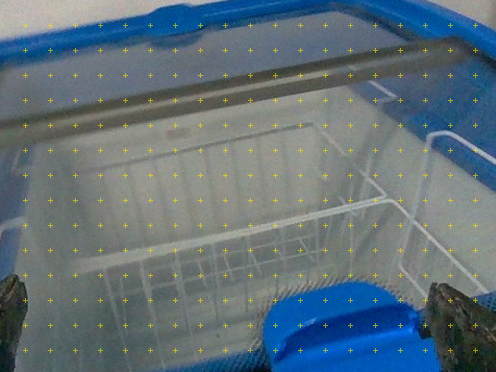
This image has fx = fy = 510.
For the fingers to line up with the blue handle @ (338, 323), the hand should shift three inches to the right.
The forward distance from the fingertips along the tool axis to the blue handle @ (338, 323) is four inches.
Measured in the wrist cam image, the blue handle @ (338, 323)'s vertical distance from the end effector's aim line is four inches down.
